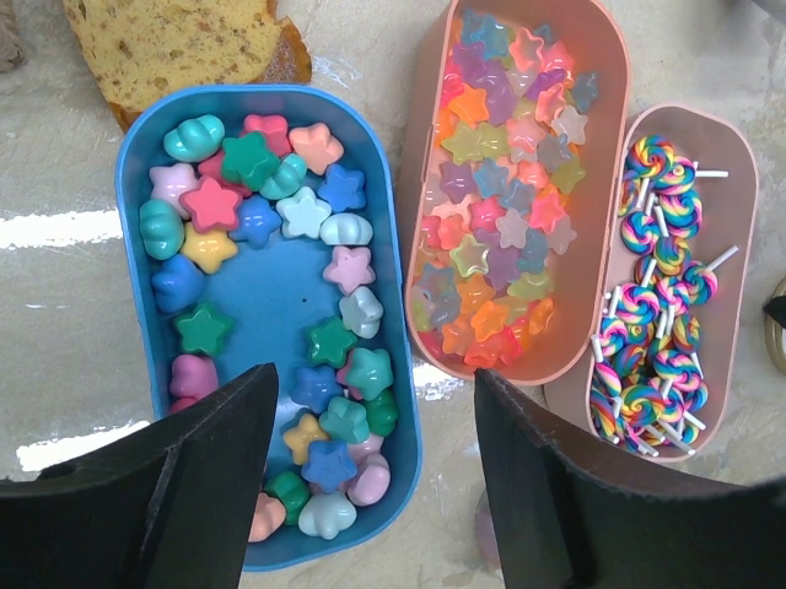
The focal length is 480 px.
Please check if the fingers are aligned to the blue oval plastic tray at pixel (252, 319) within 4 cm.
no
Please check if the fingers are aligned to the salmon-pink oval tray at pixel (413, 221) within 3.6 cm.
yes
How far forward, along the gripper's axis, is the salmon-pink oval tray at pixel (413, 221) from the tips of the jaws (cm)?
Around 8.2 cm forward.
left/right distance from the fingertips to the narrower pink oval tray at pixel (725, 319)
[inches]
It's 7.8 in to the right.
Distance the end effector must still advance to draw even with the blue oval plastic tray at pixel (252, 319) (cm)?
5.9 cm in the pointing direction.
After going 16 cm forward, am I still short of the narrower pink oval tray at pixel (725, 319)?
no
